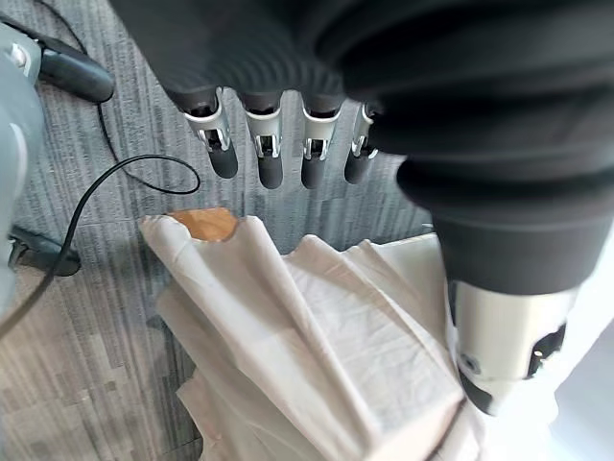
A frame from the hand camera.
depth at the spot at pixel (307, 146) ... 16 centimetres.
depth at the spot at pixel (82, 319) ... 67 centimetres.
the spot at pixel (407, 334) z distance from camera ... 44 centimetres.
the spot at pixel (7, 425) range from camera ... 68 centimetres.
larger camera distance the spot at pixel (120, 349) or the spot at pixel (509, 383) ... The spot at pixel (120, 349).
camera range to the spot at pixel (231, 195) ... 72 centimetres.
